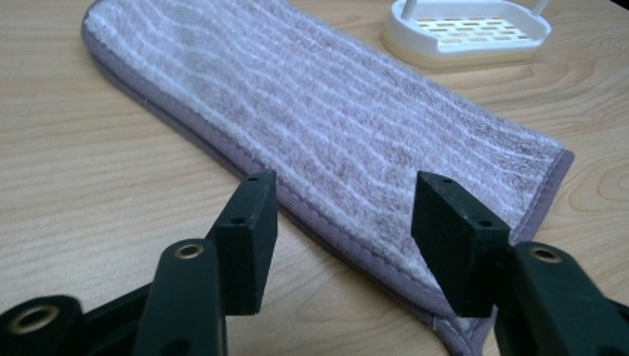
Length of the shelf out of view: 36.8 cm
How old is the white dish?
Can't tell from the photo.
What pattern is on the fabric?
Thin, wavy, pale stripes.
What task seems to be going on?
Picking up or folding a cloth.
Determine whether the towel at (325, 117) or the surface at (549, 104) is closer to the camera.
The towel at (325, 117), it seems.
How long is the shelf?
The shelf is 36.8 cm long.
